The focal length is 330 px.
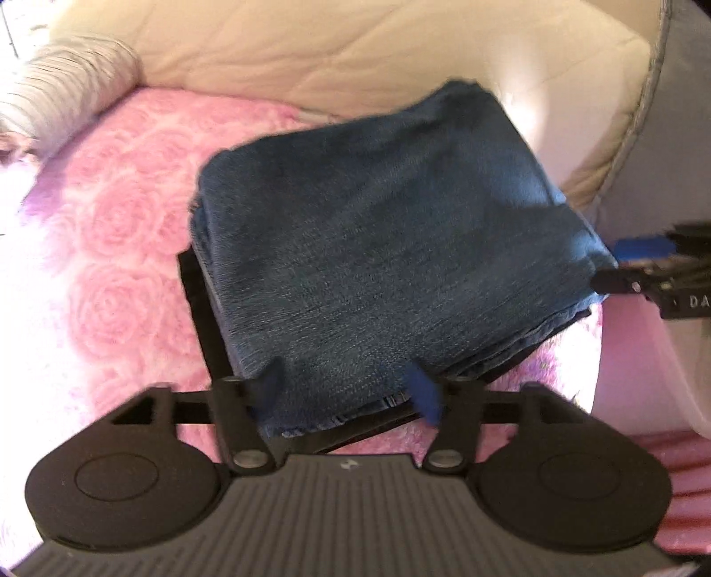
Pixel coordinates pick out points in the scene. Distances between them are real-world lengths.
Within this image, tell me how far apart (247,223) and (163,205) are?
0.831ft

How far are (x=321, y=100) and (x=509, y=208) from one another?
340 millimetres

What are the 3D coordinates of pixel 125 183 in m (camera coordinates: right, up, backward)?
(-0.351, 0.168, -0.388)

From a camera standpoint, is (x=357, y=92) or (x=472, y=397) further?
(x=357, y=92)

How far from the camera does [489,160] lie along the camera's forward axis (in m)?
0.27

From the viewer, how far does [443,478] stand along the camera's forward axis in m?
0.06

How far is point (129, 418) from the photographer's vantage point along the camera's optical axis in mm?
73

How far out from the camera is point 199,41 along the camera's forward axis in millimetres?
377

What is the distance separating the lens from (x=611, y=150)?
0.33 m

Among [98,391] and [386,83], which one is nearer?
[98,391]

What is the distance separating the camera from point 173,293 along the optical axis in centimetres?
32.4

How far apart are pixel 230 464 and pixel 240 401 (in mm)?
25

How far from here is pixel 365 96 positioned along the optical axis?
1.328 feet

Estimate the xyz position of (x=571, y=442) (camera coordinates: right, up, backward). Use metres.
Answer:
(0.051, -0.035, -0.061)

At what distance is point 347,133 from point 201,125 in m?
0.33

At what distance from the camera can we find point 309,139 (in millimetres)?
247

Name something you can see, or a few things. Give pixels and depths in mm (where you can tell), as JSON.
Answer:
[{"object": "pink rose-textured blanket", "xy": [111, 275], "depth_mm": 327}, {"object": "striped pillow", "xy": [67, 84]}, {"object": "cream quilted duvet", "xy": [356, 53], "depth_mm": 354}, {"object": "folded jeans", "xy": [378, 240]}]

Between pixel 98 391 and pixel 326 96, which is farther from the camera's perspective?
pixel 326 96
